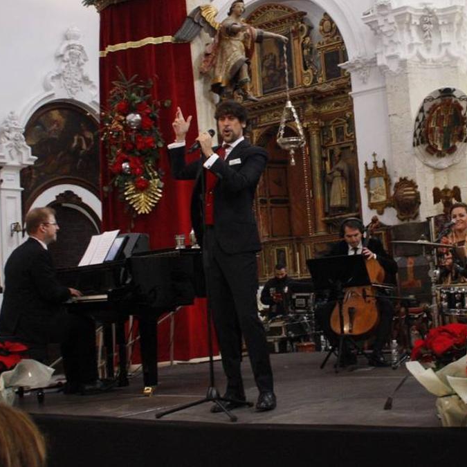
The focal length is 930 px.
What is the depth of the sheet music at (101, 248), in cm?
736.7
